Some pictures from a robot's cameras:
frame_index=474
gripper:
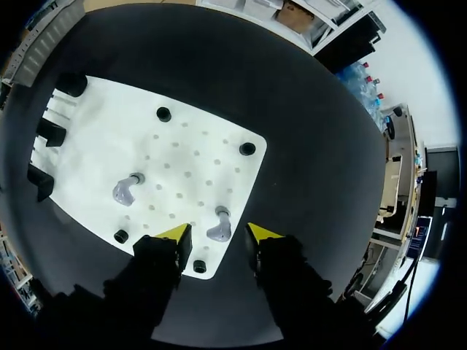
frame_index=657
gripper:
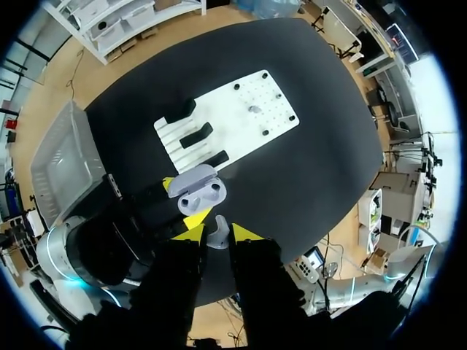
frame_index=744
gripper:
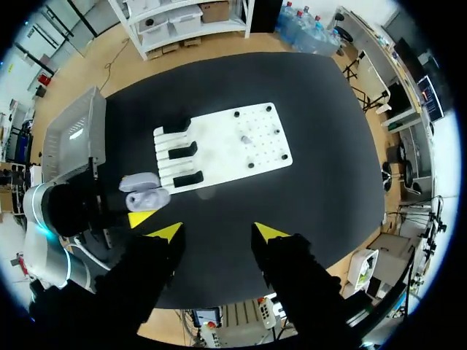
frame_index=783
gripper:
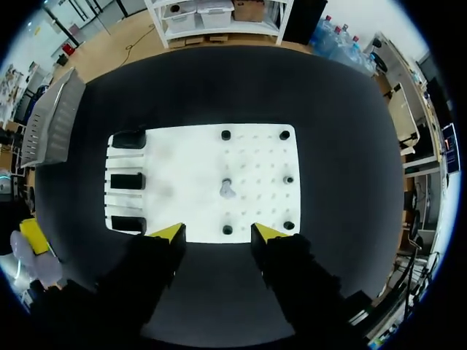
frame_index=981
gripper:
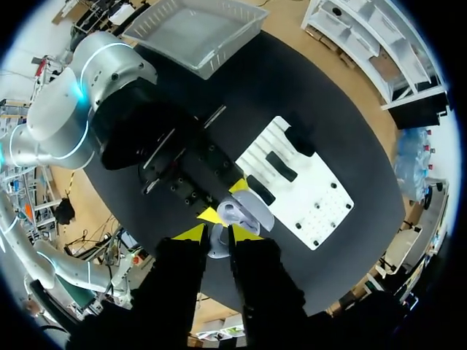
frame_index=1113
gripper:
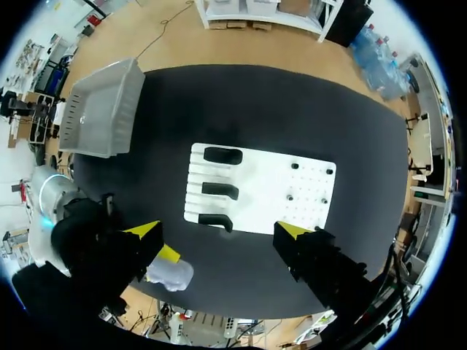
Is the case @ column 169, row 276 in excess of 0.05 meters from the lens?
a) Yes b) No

a) Yes

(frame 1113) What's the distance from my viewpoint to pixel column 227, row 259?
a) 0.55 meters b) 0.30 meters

b) 0.30 meters

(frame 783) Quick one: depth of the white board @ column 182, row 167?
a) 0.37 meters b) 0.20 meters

b) 0.20 meters

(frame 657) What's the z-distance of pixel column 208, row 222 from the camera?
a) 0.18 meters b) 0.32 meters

b) 0.32 meters

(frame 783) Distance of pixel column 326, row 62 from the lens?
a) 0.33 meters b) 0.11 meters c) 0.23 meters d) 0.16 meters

c) 0.23 meters

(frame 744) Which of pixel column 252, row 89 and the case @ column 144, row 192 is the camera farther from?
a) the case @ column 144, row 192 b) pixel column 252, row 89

b) pixel column 252, row 89

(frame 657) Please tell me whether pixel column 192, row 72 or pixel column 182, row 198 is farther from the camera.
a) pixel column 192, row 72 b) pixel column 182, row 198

a) pixel column 192, row 72

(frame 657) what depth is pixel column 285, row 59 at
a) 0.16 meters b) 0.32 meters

b) 0.32 meters

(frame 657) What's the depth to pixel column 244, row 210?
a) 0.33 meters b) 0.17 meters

a) 0.33 meters

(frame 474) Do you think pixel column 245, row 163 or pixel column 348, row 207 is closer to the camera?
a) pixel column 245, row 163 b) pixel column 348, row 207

a) pixel column 245, row 163

